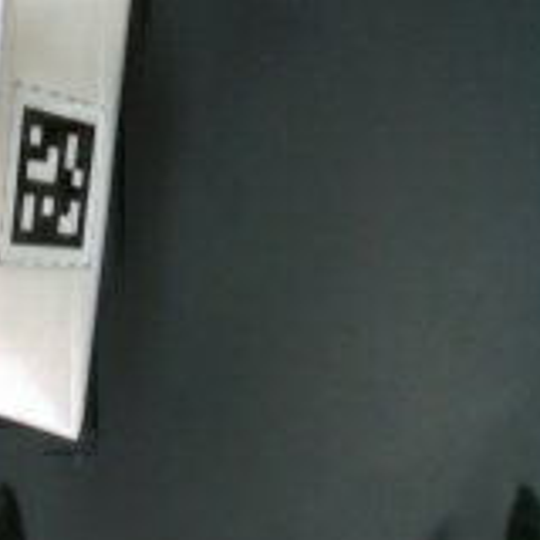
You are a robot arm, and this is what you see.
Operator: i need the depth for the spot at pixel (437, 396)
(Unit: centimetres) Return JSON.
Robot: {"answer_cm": 18.2}
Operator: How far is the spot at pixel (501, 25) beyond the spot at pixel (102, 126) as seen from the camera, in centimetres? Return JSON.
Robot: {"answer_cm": 2.6}
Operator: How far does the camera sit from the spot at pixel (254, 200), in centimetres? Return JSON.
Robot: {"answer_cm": 16.3}
